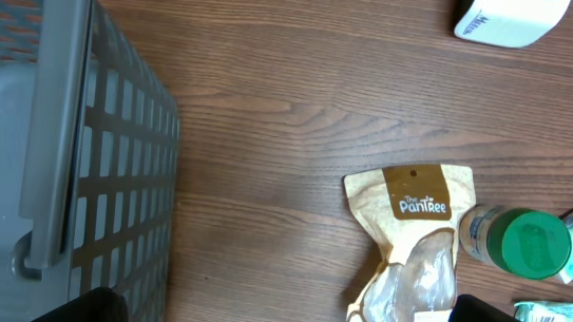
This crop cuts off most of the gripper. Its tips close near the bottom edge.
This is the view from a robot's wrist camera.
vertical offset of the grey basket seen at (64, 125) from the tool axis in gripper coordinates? 3.4 cm up
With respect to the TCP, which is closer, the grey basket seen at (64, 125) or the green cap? grey basket
